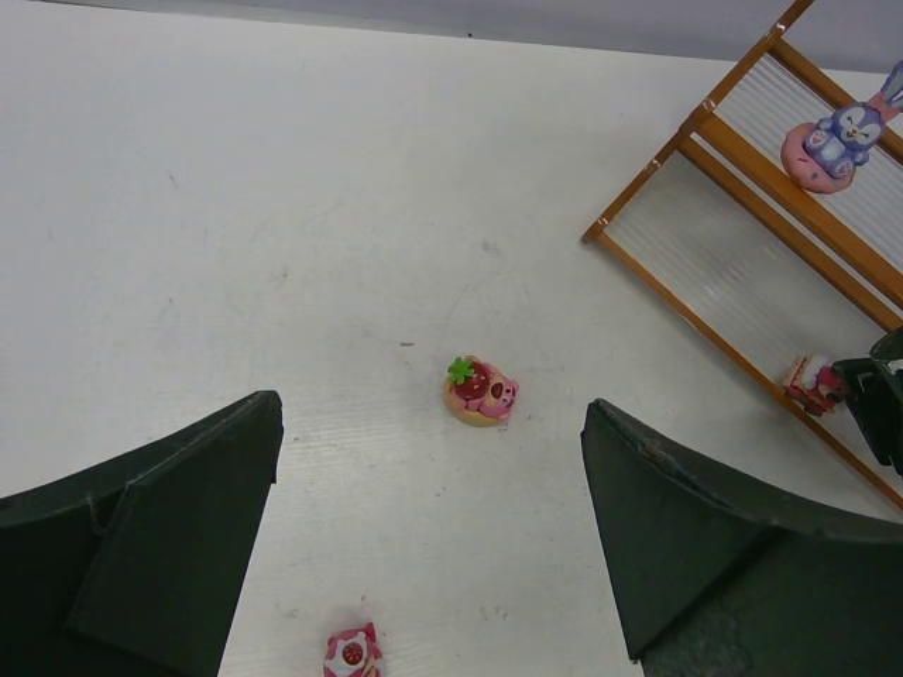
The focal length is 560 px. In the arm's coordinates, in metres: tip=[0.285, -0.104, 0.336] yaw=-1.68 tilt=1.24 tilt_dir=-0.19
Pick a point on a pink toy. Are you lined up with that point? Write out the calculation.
Pink toy: pixel (353, 652)
Spot straight below the gripper: (360, 497)
Gap right in the image ~ -0.002 m
Gap up in the image ~ -0.103 m
Image right, in the arm's axes = (cos(yaw), sin(yaw)) = (cos(-1.68), sin(-1.68)) = (-0.109, -0.994)
Image up, in the arm's axes = (-sin(yaw), cos(yaw)) = (0.994, -0.109)
Move = gap right * image right + gap up * image up = -0.002 * (-0.109, -0.994) + (-0.103) * (0.994, -0.109) = (-0.102, 0.013) m
Target = tip + move = (0.285, -0.104) + (-0.102, 0.013) = (0.183, -0.091) m
Length of the move = sqrt((-0.102)**2 + 0.013**2) = 0.103 m
Lined up (within 0.02 m)? 0.103 >= 0.02, so no
